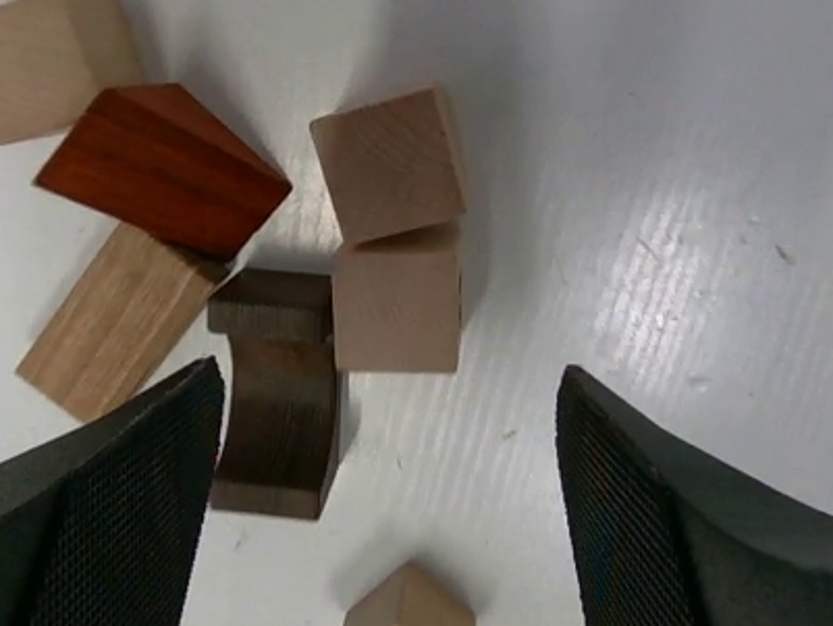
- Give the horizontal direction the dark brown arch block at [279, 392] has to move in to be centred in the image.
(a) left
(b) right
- b
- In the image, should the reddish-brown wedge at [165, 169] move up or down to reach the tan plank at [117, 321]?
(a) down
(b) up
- a
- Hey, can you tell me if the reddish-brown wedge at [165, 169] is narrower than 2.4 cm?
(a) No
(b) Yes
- a
